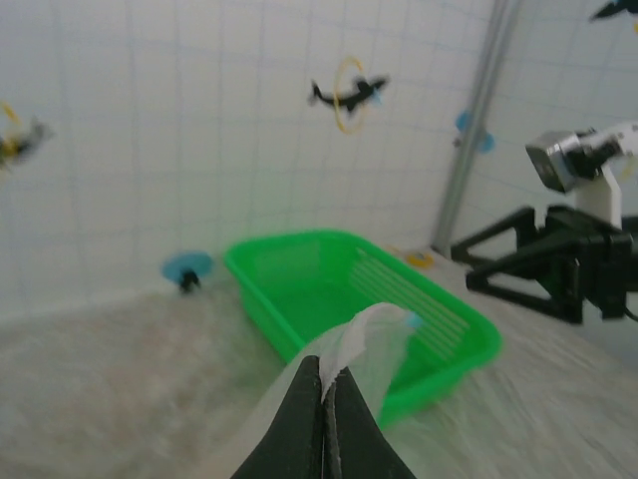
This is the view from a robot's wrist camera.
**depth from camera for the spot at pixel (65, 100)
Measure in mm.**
488mm

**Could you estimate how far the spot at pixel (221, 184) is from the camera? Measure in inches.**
25.5in

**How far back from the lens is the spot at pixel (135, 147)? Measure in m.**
0.553m

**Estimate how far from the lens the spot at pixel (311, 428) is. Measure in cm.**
6.2cm

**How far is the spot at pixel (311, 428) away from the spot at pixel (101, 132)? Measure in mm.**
573mm

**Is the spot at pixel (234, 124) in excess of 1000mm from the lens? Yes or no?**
no

